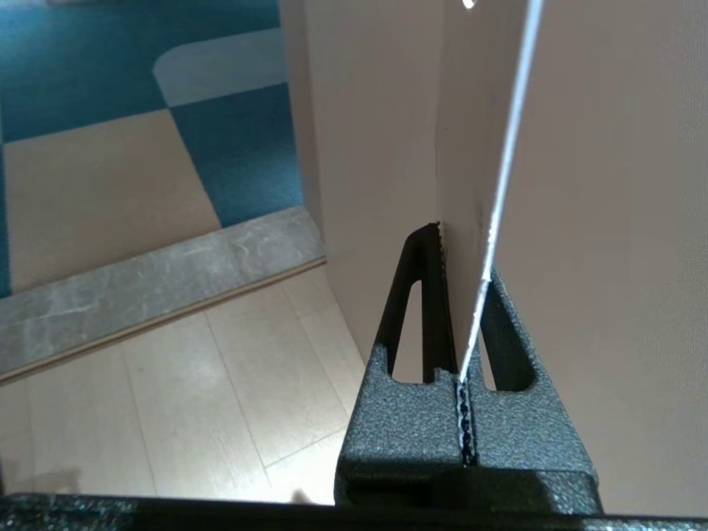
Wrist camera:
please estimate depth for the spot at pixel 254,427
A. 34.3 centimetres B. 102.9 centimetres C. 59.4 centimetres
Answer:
B
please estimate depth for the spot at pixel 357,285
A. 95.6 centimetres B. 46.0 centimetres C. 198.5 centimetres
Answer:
A
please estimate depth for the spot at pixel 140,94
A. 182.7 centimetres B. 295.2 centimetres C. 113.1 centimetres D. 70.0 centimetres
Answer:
A
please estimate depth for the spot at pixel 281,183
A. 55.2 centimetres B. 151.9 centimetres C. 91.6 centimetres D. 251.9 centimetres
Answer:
B
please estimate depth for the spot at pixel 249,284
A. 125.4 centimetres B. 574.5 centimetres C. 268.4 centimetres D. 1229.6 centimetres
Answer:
A
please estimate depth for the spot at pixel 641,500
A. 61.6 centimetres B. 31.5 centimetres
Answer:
B
